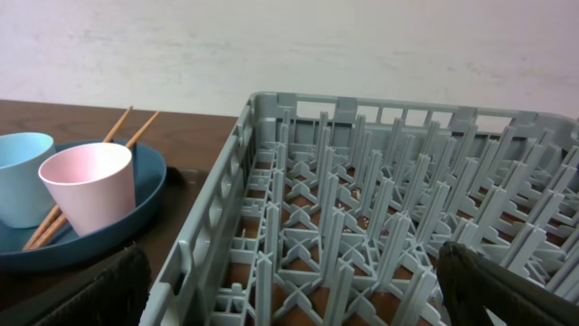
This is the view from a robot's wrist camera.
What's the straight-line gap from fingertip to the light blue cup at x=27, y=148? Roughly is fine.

358 mm

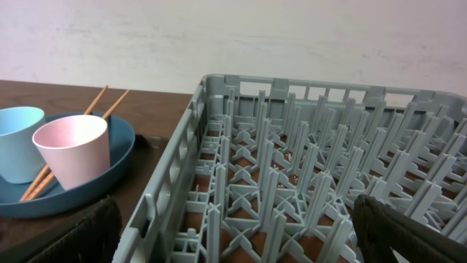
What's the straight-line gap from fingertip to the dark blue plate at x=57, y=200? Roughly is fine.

244 mm

